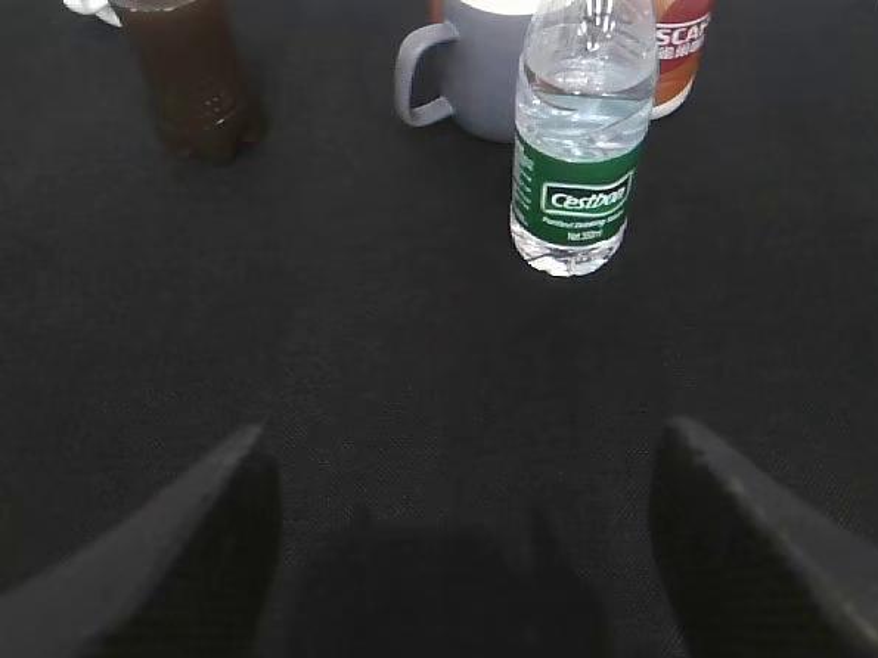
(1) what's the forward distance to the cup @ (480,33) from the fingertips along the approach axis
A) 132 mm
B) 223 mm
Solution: B)
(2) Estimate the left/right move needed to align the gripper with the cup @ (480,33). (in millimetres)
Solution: 9 mm to the right
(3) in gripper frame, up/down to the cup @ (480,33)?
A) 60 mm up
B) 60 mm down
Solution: A)
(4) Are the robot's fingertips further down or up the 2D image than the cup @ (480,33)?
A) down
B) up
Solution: A)
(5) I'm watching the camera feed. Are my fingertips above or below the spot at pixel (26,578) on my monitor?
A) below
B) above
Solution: B)
